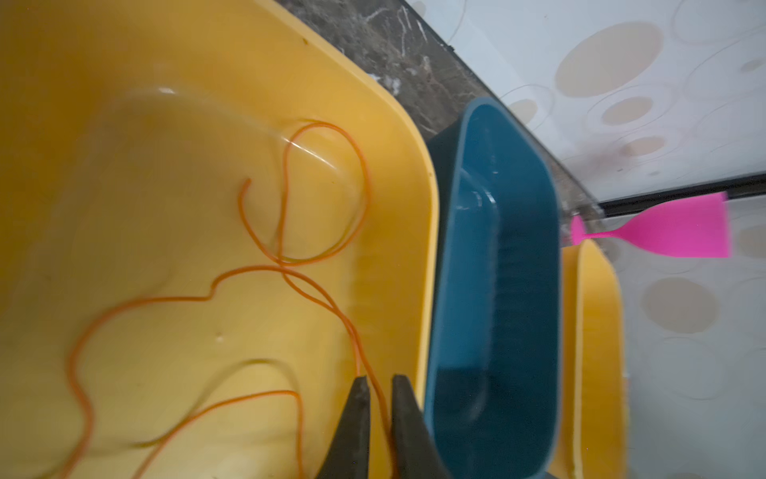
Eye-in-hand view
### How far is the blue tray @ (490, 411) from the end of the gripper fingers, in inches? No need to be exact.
8 inches.

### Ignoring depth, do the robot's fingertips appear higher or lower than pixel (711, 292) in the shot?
Lower.

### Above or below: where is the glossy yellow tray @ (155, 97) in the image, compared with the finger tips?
Above.

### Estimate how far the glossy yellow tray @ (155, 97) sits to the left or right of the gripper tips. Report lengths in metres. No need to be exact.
0.10 metres to the left.

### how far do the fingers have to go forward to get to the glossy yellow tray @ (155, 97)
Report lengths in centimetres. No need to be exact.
8 centimetres.

